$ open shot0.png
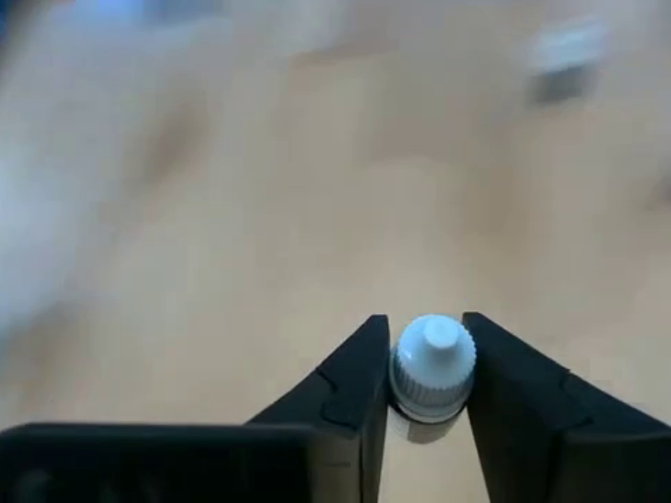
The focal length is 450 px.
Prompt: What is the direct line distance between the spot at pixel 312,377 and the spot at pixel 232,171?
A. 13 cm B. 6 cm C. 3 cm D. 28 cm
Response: D

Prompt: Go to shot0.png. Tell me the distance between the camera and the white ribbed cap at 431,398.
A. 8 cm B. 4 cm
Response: A

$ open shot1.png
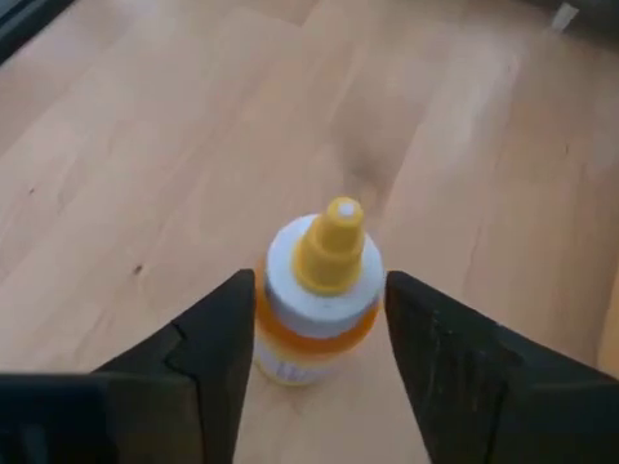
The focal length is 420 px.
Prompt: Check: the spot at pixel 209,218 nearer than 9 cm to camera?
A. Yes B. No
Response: B

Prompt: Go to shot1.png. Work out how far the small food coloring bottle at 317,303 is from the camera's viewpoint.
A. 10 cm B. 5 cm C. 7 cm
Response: A

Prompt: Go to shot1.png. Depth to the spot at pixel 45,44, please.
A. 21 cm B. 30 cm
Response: A

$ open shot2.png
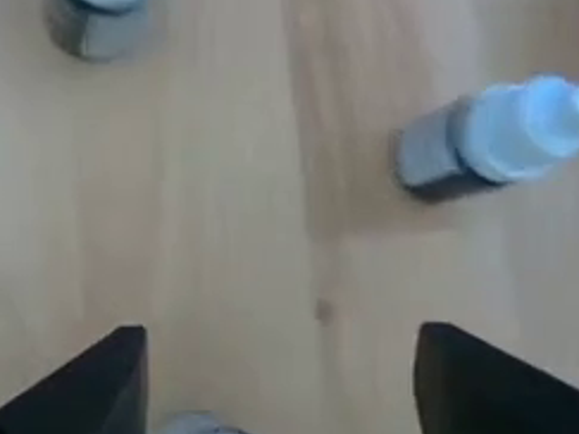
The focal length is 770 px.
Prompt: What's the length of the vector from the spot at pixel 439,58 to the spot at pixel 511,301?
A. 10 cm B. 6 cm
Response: B

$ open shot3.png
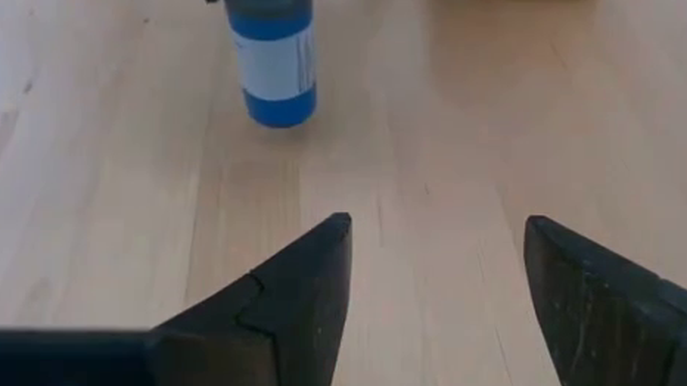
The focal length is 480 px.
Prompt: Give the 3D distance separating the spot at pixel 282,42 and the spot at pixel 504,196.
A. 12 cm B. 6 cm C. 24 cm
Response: A

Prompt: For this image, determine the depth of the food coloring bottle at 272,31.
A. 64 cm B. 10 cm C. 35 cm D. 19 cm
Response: D

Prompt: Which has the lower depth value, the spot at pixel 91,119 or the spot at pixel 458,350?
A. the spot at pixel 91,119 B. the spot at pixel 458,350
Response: B

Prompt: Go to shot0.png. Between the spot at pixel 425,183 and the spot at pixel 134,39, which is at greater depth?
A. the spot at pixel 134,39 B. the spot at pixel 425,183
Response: A

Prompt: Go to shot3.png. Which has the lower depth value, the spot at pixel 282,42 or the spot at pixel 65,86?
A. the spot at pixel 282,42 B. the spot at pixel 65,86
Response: A

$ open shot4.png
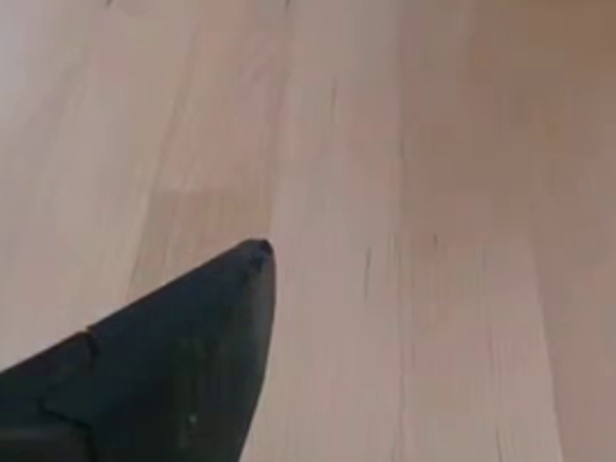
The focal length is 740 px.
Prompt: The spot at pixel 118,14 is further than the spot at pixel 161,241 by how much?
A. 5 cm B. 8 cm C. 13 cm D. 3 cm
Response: B

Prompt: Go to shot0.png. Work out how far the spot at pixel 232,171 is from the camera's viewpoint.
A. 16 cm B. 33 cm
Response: B

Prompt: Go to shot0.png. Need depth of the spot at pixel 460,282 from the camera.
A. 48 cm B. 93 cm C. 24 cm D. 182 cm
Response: C

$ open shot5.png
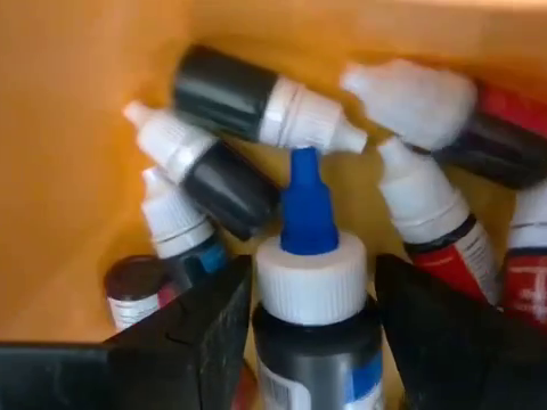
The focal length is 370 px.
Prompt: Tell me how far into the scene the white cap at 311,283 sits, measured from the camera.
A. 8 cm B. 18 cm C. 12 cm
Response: A

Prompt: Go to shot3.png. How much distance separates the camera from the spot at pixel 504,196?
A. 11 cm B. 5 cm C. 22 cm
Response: C

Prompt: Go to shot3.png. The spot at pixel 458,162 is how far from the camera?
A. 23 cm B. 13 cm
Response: A

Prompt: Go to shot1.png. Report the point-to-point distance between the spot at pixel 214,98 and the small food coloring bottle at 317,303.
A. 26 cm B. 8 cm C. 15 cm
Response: C

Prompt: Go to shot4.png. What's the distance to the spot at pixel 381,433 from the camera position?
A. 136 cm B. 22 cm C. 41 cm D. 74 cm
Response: B

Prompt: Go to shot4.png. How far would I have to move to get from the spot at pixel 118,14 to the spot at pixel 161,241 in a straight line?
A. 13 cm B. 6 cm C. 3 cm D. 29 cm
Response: A

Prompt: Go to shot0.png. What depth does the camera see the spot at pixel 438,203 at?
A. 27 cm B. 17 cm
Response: A

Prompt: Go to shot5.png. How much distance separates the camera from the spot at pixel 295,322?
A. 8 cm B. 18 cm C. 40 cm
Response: A

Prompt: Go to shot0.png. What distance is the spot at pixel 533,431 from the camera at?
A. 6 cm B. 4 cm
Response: A

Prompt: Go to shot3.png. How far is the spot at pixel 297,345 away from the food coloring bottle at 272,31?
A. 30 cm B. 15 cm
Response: B

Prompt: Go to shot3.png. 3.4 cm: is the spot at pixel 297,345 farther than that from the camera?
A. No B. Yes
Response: B

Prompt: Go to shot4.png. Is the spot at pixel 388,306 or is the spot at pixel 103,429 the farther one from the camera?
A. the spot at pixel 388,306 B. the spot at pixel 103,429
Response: A

